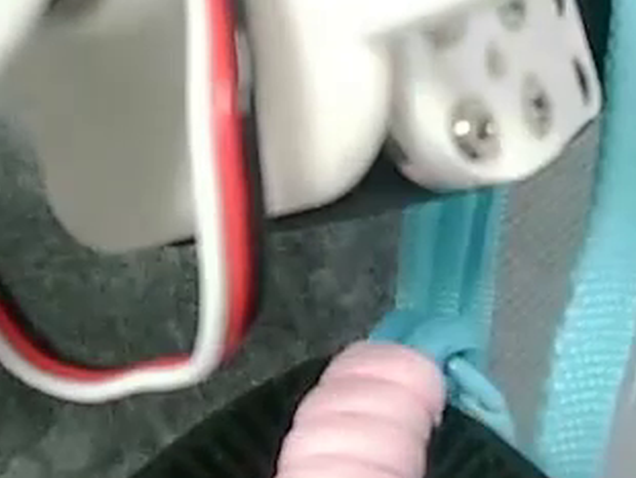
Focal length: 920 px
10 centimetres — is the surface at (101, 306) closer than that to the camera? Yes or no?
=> No
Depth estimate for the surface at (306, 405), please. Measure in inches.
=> Around 5 inches.
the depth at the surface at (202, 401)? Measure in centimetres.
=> Maybe 22 centimetres.
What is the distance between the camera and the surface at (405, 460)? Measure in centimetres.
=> Roughly 11 centimetres from the viewpoint.
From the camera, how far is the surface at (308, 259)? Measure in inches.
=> 9 inches or so.
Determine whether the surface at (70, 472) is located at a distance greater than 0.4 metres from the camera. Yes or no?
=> No
